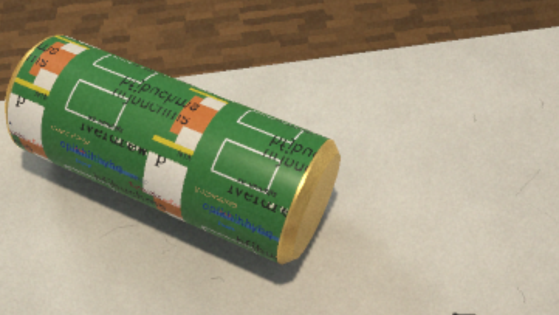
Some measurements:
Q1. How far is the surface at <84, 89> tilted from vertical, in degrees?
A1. 78

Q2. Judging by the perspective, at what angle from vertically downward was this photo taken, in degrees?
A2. 34

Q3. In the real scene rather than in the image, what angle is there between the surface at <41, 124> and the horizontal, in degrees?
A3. 57

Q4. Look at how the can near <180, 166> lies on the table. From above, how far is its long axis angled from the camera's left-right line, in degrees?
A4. 26

